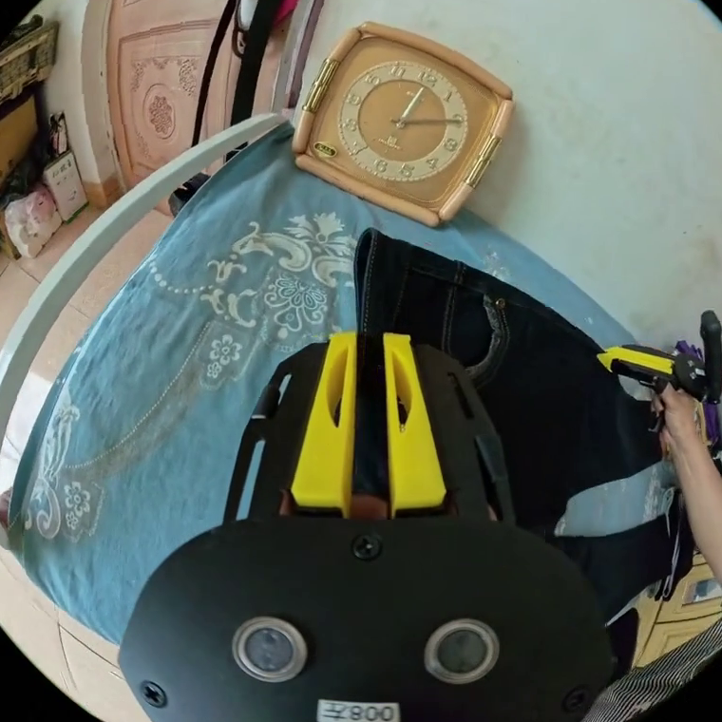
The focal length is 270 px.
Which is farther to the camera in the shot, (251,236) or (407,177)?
(407,177)

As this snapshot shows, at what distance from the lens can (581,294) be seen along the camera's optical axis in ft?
2.979

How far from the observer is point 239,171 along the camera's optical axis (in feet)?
1.776

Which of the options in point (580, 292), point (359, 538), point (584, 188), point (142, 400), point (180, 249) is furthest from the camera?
point (580, 292)

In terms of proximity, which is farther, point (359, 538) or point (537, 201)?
point (537, 201)

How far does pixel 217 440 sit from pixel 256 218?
467mm

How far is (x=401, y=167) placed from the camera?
24.92 inches

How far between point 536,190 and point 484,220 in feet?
0.745

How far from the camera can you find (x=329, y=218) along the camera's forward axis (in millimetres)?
592

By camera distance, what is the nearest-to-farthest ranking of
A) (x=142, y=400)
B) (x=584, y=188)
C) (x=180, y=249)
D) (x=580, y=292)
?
(x=142, y=400) < (x=180, y=249) < (x=584, y=188) < (x=580, y=292)

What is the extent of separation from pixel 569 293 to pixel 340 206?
0.938 metres

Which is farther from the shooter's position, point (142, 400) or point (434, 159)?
point (434, 159)

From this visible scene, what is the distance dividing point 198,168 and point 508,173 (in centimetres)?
90.2

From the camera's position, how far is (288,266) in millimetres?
503

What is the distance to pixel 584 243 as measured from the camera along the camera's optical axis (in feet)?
2.507

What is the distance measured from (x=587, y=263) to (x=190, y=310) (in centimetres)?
134.8

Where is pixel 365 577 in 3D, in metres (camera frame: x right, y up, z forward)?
(0.001, -0.045, 0.045)

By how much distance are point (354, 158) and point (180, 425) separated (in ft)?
2.523

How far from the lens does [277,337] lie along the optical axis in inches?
17.31

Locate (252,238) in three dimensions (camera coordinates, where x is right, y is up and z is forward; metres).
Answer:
(-0.230, 0.253, 0.499)

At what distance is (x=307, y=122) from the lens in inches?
21.67

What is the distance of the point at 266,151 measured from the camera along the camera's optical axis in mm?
591

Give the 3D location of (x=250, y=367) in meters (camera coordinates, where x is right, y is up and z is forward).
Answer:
(-0.176, -0.011, 0.405)
